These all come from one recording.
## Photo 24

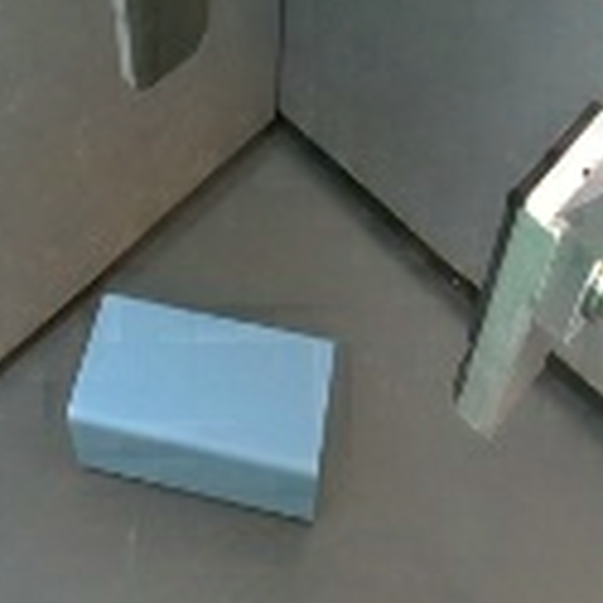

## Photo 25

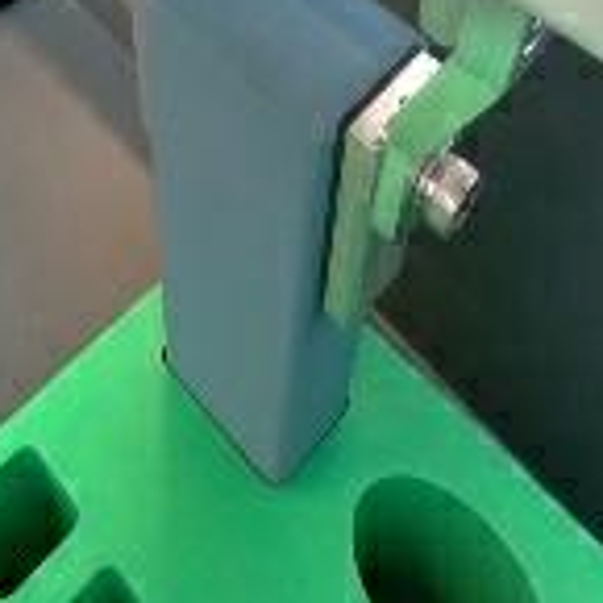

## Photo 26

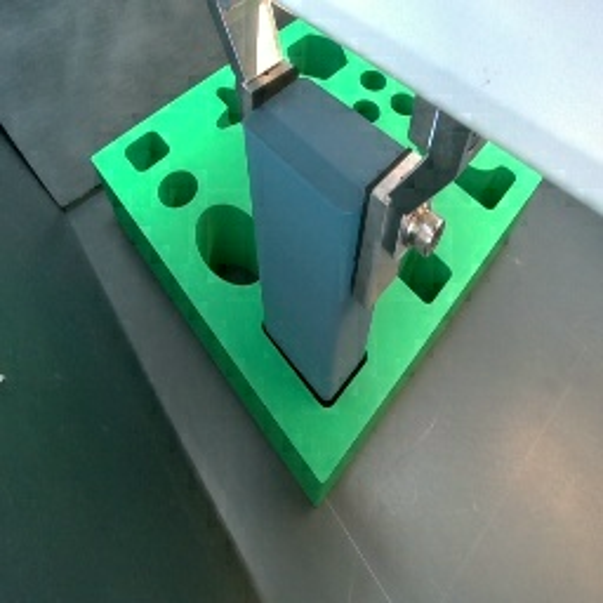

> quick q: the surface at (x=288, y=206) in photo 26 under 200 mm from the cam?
yes
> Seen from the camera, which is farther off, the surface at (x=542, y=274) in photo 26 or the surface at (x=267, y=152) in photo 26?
the surface at (x=542, y=274) in photo 26
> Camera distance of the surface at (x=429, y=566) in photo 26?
approx. 201 mm
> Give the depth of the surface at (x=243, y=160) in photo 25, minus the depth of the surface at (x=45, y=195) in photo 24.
-213 mm
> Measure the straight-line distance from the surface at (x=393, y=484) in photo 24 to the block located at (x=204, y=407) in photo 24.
approx. 84 mm
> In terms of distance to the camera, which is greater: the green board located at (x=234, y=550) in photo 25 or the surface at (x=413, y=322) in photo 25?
the surface at (x=413, y=322) in photo 25
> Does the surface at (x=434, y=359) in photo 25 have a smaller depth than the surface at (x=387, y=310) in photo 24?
yes
